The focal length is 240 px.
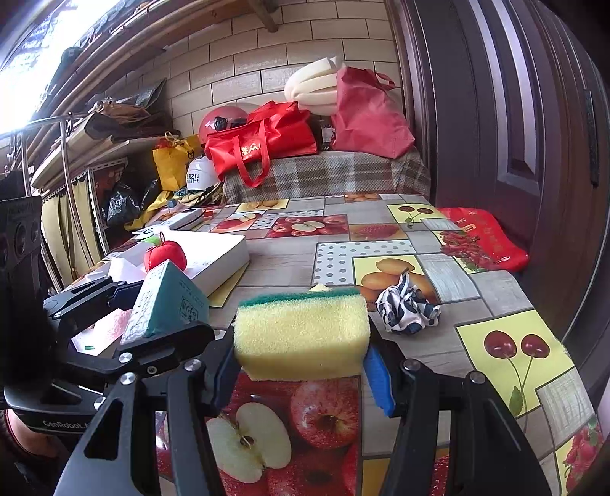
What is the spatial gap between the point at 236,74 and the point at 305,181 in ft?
2.479

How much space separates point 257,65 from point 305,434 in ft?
4.319

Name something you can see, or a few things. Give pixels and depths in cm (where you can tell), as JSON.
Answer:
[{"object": "helmet", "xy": [221, 118], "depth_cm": 80.3}, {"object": "dark door", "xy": [495, 115]}, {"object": "crumpled black-and-white cloth", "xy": [408, 305], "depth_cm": 19.5}, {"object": "red fruit-print bag", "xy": [480, 237], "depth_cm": 53.7}]

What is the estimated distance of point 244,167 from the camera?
75.2 centimetres

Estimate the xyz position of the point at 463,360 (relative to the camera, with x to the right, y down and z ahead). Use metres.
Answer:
(0.142, 0.091, 0.158)

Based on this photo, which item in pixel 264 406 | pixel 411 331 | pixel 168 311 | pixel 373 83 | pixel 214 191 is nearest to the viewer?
pixel 168 311

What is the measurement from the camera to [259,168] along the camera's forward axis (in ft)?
2.510

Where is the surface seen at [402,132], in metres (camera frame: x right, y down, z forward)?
(0.305, -0.384, 0.598)

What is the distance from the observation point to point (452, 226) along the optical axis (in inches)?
15.94

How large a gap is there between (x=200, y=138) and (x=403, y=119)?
828 mm

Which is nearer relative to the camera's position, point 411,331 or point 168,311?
point 168,311

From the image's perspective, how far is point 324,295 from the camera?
10.2 cm

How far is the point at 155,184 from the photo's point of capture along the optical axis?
0.932 m

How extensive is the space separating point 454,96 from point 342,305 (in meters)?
0.846

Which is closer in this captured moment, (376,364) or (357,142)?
(376,364)

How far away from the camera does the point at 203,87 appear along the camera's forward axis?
92.3 cm

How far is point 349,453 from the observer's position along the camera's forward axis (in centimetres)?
11.3

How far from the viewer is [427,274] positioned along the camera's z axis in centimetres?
28.2
